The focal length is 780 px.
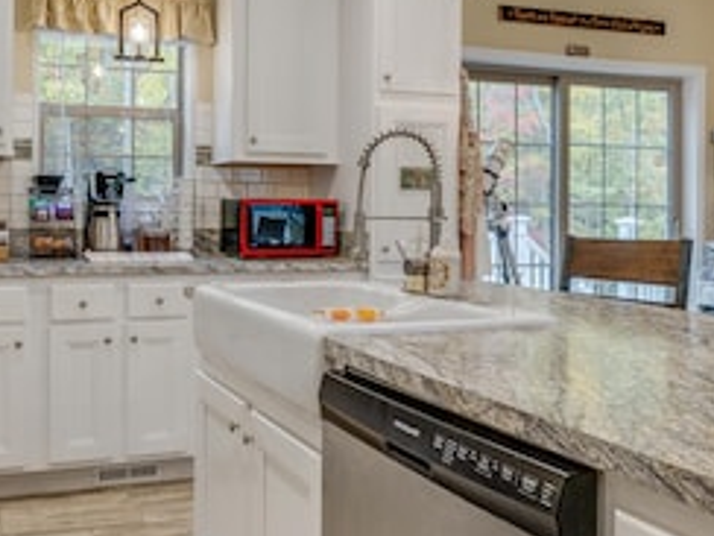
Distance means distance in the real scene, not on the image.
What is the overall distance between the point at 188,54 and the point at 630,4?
294 cm

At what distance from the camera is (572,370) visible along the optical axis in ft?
4.19

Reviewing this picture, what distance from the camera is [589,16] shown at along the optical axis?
5.02m

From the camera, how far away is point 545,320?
1753 millimetres

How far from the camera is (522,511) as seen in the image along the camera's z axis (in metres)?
1.02

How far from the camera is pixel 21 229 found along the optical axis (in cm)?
341

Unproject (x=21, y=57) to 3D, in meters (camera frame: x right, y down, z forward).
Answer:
(-1.58, -0.99, 3.37)

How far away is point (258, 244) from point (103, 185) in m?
0.78

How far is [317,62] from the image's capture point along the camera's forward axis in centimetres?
377

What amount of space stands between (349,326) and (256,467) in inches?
20.4

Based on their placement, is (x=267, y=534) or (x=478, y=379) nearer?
(x=478, y=379)

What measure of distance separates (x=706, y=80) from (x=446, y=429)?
498 cm

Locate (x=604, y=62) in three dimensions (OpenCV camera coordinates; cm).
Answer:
(147, -129, 510)

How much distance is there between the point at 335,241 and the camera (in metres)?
3.86

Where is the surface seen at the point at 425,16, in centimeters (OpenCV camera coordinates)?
(29, -119, 369)

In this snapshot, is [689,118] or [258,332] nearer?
[258,332]

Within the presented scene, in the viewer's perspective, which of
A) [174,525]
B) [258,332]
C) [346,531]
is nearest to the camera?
[346,531]

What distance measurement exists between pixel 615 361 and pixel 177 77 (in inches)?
118

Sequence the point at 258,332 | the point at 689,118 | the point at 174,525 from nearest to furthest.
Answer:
the point at 258,332, the point at 174,525, the point at 689,118

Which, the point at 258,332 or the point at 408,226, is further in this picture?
the point at 408,226

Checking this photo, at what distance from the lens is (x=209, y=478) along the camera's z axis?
2.15 metres

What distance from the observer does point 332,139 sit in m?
3.84

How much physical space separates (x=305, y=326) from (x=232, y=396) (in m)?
0.52
